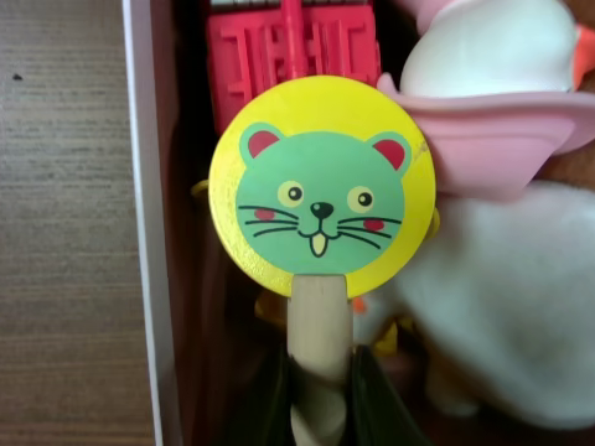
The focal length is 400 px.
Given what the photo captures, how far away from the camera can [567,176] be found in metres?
0.118

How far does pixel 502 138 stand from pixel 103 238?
15.6 cm

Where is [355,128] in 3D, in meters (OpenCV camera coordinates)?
(0.013, -0.021, 0.087)

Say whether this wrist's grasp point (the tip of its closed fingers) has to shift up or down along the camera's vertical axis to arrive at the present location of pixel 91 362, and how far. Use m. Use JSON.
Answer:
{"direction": "down", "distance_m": 0.026}

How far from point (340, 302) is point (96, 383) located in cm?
14.3

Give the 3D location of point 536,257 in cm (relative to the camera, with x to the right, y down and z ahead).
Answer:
(7.2, 1.0, 11.6)

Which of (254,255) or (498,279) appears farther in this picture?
(498,279)

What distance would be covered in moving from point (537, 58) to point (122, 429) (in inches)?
8.08

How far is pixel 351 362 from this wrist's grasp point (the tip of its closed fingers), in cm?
1.2

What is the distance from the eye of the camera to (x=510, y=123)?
97 mm

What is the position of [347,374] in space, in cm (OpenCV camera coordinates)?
(1.1, 3.2, 8.4)

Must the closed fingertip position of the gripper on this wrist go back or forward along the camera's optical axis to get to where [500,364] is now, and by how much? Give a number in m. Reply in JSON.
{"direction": "forward", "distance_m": 0.024}

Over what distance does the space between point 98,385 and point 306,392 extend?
134mm

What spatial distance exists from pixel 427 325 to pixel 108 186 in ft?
0.454

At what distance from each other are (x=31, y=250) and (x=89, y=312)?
3.5 centimetres

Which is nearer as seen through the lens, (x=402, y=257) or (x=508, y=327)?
(x=402, y=257)

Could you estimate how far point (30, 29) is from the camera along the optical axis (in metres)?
0.170

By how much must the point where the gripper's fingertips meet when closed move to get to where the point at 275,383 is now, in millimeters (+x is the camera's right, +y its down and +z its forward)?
(-9, -5, -22)

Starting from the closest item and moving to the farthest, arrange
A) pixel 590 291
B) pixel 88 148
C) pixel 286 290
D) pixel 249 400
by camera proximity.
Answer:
pixel 249 400 → pixel 286 290 → pixel 590 291 → pixel 88 148

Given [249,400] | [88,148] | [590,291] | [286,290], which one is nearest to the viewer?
[249,400]

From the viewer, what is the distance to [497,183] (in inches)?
4.27

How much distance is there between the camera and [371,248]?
0.087m

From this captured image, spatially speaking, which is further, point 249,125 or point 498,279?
point 498,279

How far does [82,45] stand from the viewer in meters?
0.171

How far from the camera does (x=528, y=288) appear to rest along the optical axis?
0.116 metres

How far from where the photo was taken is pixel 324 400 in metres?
0.083

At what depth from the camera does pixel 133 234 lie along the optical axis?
175 millimetres
